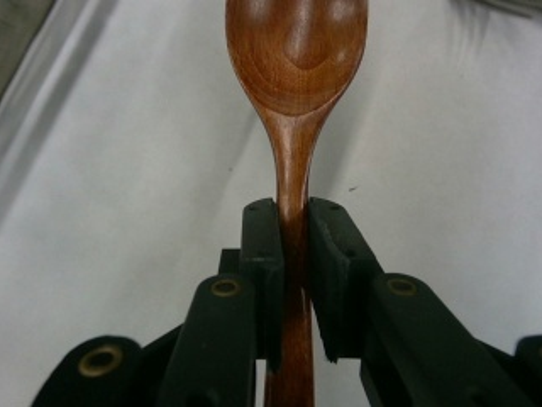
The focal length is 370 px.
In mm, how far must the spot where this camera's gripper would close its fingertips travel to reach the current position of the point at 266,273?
46

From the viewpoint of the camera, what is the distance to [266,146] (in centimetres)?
15.1

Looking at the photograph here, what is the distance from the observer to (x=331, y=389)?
134 mm

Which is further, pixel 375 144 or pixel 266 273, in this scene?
pixel 375 144

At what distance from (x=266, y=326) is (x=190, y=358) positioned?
0.022 m

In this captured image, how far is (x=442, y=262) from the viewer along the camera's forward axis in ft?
0.483

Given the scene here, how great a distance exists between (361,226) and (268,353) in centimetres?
8.8

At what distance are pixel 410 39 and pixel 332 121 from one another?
0.172ft

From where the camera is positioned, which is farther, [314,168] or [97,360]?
[314,168]

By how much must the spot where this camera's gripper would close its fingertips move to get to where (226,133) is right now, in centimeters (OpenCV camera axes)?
(-2.5, -3.7, 3.8)

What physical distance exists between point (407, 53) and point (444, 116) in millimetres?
32

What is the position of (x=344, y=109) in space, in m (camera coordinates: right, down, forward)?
(0.031, -0.040, 0.156)

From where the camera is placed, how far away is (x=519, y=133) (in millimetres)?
158

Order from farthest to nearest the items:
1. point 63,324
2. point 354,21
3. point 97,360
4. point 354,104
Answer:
point 354,104
point 63,324
point 354,21
point 97,360

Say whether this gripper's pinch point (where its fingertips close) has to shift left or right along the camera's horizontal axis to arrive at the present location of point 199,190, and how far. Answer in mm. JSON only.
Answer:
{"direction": "left", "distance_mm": 35}

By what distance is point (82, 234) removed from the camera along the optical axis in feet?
0.465

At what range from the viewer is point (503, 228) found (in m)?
0.151

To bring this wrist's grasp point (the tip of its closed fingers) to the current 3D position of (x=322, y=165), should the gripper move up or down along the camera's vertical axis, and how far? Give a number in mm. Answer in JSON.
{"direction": "up", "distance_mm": 23}

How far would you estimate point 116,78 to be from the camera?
15.2 cm

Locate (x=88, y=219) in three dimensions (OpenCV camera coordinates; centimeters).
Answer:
(-7.2, 0.6, 14.3)

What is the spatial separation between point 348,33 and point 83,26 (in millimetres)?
128

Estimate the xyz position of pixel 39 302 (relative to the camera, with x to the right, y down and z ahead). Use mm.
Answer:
(-88, 38, 137)

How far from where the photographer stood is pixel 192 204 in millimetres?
146

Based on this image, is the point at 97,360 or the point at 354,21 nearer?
the point at 97,360

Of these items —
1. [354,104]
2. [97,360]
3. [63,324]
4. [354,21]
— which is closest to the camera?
[97,360]

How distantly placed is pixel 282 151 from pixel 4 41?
0.126 metres

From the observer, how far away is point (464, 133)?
157 millimetres
